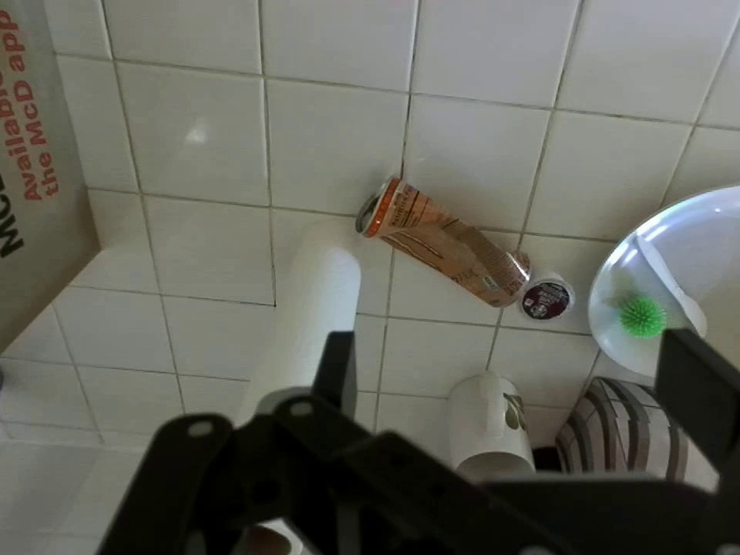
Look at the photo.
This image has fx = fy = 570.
If I'm looking through this camera, how far away is the point at x=271, y=506?
Answer: ~0.116 m
the depth at the table at x=477, y=138?
Answer: ~0.450 m
how far apart the point at x=269, y=119 and the table at x=477, y=138
Answer: ~0.166 m
